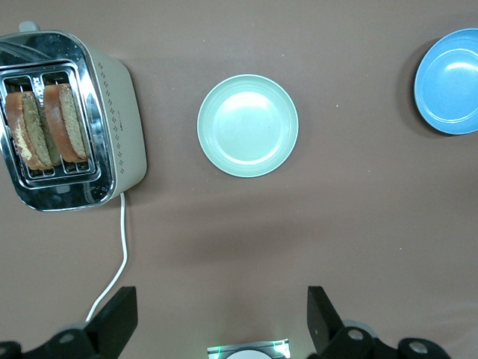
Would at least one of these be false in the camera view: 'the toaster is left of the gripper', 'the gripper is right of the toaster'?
No.
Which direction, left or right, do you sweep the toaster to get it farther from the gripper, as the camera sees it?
Left.
